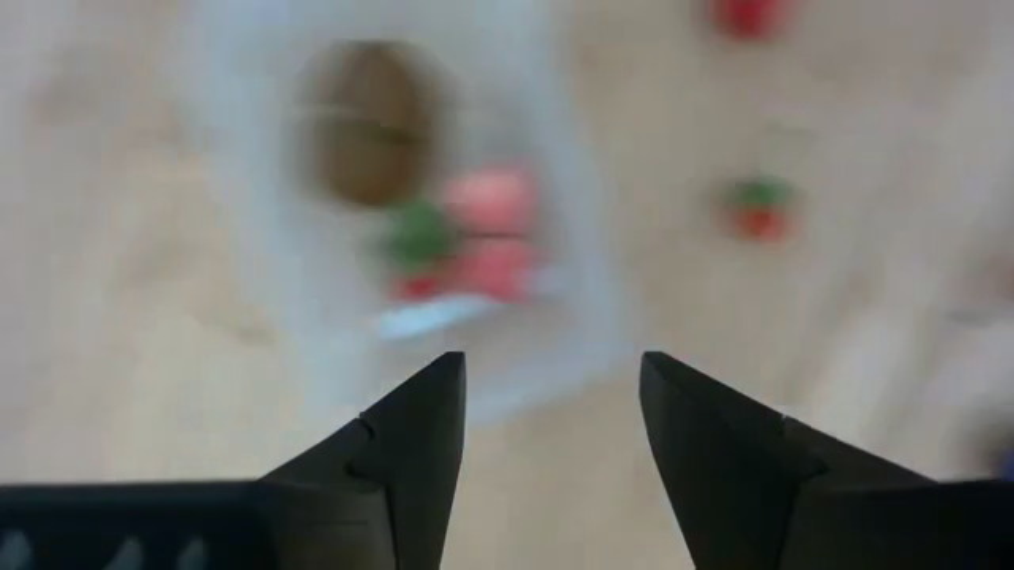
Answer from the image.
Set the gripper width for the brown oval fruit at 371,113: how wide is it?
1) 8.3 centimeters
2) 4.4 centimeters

2)

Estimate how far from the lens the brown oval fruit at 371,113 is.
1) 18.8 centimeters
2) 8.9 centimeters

1)

